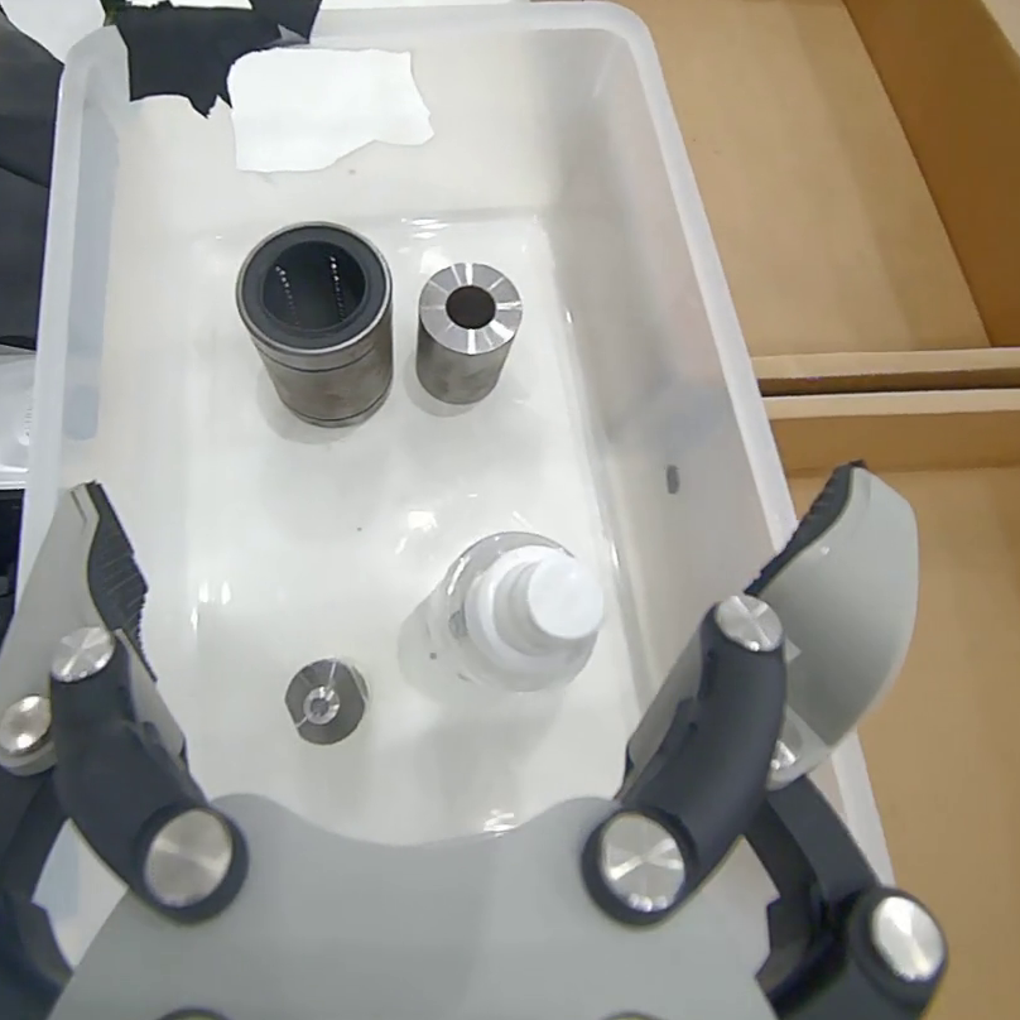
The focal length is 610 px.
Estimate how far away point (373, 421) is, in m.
0.261
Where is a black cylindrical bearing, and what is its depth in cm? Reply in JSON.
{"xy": [314, 287], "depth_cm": 22.8}
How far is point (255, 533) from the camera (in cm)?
24.4
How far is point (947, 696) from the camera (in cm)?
23.4
